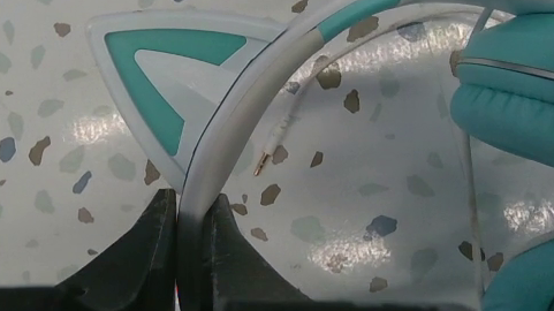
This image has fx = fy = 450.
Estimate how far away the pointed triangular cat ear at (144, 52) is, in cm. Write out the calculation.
True size ≈ 3.9 cm
Edges: (93, 20), (220, 101)
Apparent size = √((220 − 93)² + (101 − 20)²) = 151 px
Distance from the camera = focal length × true size ÷ apparent size = 450 × 3.9 ÷ 151 = 11.6 cm
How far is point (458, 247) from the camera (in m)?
0.235
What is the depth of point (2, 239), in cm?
27.6
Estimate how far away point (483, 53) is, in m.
0.127
